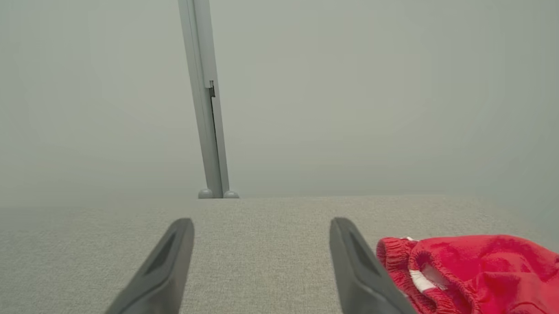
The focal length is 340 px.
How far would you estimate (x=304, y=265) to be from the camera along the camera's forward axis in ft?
1.122

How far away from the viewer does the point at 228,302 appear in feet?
0.962

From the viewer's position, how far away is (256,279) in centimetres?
32.1

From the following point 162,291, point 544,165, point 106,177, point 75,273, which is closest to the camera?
point 162,291

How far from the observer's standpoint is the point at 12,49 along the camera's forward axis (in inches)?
29.22

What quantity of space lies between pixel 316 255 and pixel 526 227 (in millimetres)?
281

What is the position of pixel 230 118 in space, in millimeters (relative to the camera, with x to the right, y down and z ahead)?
(-112, -85, 767)

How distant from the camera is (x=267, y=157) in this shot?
0.793 m

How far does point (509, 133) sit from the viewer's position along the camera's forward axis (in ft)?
2.430

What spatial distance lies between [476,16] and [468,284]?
1.880 feet

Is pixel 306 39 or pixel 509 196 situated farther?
pixel 509 196

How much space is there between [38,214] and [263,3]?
0.546m

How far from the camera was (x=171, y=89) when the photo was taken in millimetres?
765

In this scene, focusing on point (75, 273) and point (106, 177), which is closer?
point (75, 273)

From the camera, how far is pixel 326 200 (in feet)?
1.658

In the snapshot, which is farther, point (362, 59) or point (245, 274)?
point (362, 59)

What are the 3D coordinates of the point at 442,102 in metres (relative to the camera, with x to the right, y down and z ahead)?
(0.329, -0.108, 0.728)

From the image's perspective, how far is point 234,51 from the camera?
0.717m

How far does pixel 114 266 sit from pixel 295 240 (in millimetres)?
205

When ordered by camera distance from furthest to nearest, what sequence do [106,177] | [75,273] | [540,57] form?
[106,177] > [540,57] > [75,273]

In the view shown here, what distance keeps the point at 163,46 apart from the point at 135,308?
2.462 feet

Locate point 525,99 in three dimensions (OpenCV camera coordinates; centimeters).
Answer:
(48.6, -11.2, 71.6)

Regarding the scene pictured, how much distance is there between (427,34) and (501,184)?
1.227ft
